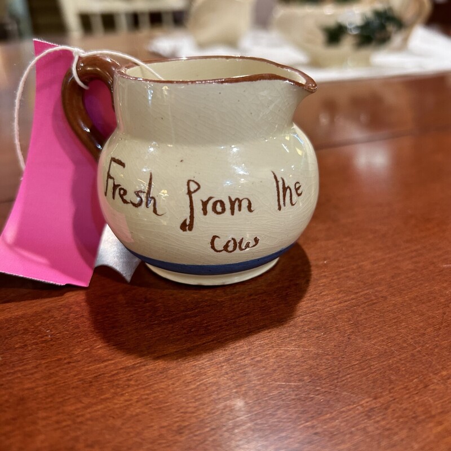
Which one is more in the foreground, the ceramic creamer pitcher at (202, 162) or the surface at (338, 187)?

the ceramic creamer pitcher at (202, 162)

Estimate the distance from the camera to the white string.

21.6 centimeters

How far from the camera would you say the surface at (64, 166) is?

23.8 centimeters

Is the surface at (312, 247) more remote from the camera than the surface at (426, 348)? Write 1 for yes and 0 for no.

1

Give an estimate of the distance between the ceramic creamer pitcher at (202, 162) and the white string at (76, 77).

5.2 centimeters

Please determine how far apart the surface at (312, 247) and the surface at (338, 187) are.

6.1 centimeters

